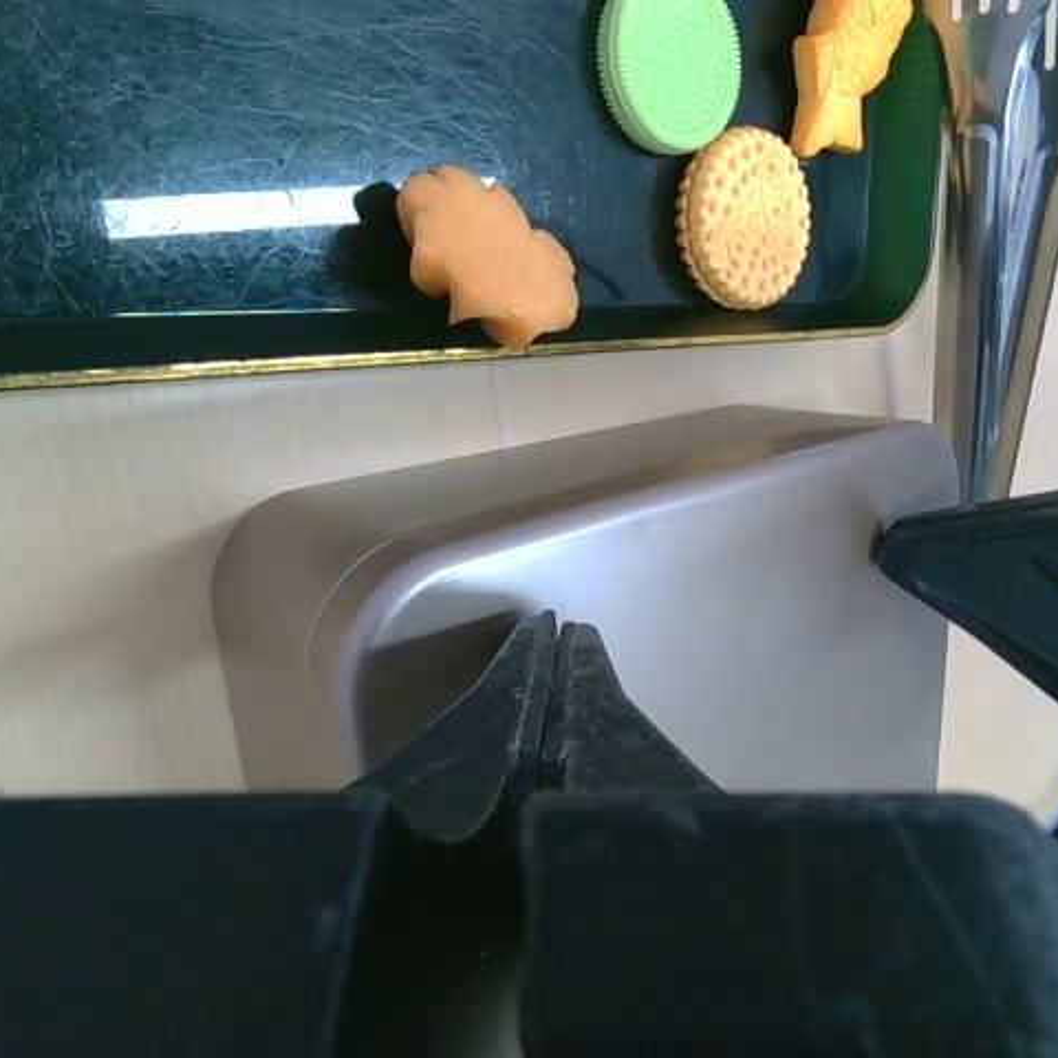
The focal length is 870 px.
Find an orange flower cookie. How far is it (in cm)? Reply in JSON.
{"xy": [505, 274], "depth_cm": 18.1}
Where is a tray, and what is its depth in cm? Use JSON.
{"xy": [133, 188], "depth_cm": 15.5}
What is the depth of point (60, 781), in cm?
16.7
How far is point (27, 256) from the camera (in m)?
0.147
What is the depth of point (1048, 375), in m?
0.403
